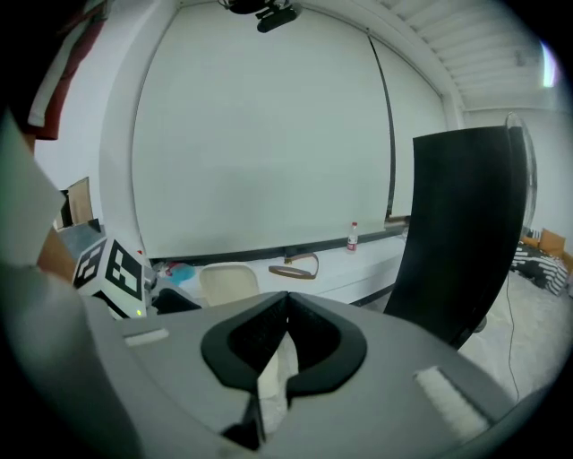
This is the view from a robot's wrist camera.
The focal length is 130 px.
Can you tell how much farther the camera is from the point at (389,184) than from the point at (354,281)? About 13.8 centimeters.
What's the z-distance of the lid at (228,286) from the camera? About 41.5 centimeters.
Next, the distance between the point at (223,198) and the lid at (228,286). About 42.9 centimeters.
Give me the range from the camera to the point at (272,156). About 64.5 centimeters.
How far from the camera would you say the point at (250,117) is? About 56.1 centimeters.
